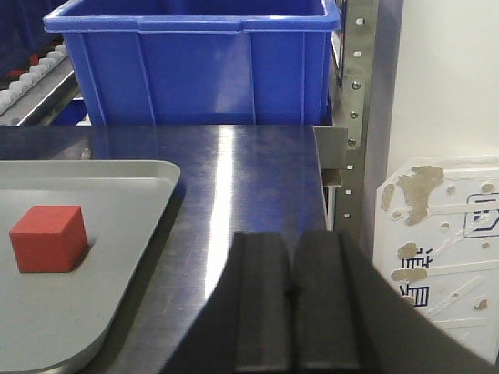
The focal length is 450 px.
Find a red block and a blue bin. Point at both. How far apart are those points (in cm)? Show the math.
Red block: at (49, 237), depth ≈ 32.0 cm
Blue bin: at (193, 37), depth ≈ 54.5 cm
Offset in the image plane ≈ 19.9 cm
Depth offset = 54.5 − 32.0 = 22.5 cm
Distance = √(offset in the image plane² + depth offset²) = √(19.9² + 22.5²) = 30.0 cm
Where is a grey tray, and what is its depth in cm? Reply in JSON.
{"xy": [56, 315], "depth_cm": 29.7}
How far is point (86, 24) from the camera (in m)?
0.531
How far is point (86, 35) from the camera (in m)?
0.540
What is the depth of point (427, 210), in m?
0.918
